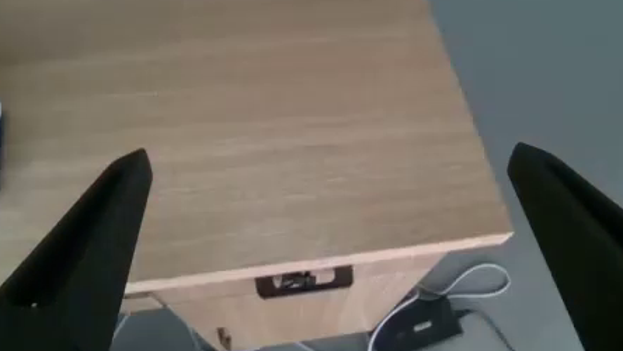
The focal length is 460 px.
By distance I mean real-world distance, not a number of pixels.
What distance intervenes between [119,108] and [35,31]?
0.157 meters

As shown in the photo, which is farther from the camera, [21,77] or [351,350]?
[351,350]

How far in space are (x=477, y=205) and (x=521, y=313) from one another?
818 mm

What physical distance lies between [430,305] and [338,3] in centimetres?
79.8

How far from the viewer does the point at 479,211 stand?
456mm

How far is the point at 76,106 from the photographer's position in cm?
48.5

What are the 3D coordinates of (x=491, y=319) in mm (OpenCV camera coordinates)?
(440, 351, 1121)

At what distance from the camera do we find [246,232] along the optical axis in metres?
0.433

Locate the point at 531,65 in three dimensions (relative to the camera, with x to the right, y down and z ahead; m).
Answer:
(0.679, -0.340, 1.443)

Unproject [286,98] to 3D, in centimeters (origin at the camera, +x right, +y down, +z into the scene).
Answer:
(-2.7, -8.4, 50.6)

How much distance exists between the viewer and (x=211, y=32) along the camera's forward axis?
54.0 cm

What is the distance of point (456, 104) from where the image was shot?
51.8cm

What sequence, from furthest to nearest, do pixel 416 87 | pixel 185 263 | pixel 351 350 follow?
pixel 351 350, pixel 416 87, pixel 185 263

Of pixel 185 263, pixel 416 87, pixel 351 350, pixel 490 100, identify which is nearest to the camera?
pixel 185 263

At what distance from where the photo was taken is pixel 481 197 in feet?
1.525

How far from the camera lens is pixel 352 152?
480 millimetres

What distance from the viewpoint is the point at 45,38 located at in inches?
20.54

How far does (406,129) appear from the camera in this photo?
1.631ft

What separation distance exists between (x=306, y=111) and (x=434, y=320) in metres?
0.789

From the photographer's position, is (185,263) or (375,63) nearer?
(185,263)

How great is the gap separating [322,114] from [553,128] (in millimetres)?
1100

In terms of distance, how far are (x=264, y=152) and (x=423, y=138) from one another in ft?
0.554

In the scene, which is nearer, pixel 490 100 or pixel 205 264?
pixel 205 264
